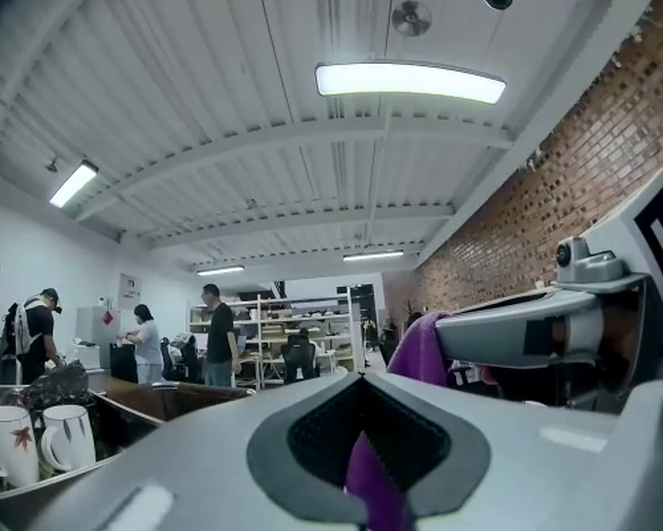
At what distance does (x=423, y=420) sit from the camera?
58 millimetres

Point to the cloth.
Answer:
(377, 503)

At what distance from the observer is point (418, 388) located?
0.078 metres

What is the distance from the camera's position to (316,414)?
2.71 inches

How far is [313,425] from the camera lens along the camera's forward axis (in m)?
0.067

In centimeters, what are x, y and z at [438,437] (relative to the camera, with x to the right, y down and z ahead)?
(3.5, 6.1, 5.1)

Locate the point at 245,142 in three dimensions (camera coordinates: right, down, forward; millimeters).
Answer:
(-866, -1200, 1771)

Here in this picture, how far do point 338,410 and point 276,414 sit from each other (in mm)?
30

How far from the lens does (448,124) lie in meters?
1.590

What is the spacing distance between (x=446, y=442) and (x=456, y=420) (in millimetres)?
10

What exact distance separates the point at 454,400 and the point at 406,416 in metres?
0.021

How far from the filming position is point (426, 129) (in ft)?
5.236

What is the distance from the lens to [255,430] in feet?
0.183

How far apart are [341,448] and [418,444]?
4.2 centimetres

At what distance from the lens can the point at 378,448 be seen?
84 millimetres
